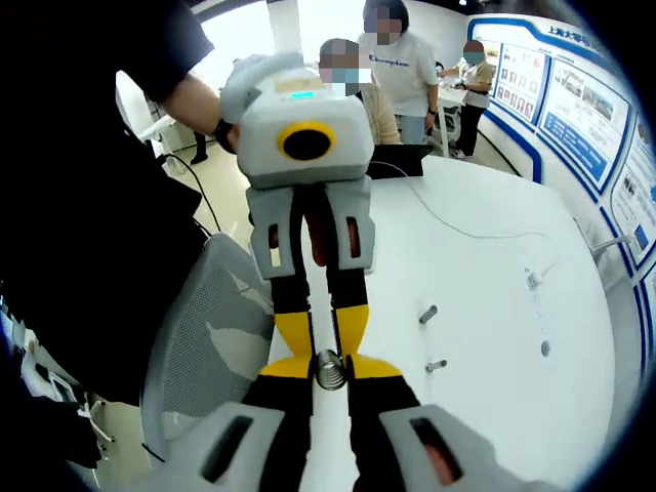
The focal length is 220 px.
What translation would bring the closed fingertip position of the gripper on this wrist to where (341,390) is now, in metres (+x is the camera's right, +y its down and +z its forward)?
(0.011, 0.151, 0.165)

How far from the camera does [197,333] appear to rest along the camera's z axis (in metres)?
0.26

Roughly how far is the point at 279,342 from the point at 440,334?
0.926 ft

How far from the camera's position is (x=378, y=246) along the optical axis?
448 millimetres

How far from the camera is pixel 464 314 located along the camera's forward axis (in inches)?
13.66

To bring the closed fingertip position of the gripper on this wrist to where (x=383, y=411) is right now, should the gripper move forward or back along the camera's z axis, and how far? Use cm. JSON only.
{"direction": "back", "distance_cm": 6.9}

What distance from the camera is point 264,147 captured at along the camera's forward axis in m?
0.09

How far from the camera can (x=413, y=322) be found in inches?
13.74

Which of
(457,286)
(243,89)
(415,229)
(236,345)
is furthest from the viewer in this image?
(415,229)

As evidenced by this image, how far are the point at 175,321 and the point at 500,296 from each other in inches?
23.49

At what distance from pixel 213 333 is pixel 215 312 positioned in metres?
0.04

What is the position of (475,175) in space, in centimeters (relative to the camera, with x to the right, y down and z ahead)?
(50.9, -27.9, 60.9)

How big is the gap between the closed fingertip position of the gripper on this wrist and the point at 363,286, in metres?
0.04

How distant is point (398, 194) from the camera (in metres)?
0.55

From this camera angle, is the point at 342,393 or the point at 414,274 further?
the point at 414,274

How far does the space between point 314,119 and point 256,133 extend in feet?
0.09

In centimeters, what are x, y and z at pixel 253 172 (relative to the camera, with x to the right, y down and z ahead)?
(-4.3, -4.5, 10.7)

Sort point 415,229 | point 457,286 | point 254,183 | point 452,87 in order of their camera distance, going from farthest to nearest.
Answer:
point 452,87 > point 415,229 > point 457,286 > point 254,183

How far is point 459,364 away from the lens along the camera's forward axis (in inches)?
11.59

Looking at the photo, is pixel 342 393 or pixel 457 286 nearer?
pixel 342 393

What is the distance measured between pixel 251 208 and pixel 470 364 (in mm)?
409

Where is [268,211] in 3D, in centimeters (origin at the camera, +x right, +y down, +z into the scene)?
(-4.0, -2.7, 12.9)

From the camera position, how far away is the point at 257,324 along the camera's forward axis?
37.3 centimetres

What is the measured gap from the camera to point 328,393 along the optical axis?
11.35 inches

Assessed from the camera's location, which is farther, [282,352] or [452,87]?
[452,87]

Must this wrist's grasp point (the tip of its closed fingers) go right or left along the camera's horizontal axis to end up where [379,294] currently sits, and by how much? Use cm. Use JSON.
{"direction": "right", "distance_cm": 8.3}

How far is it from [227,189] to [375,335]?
2004 millimetres
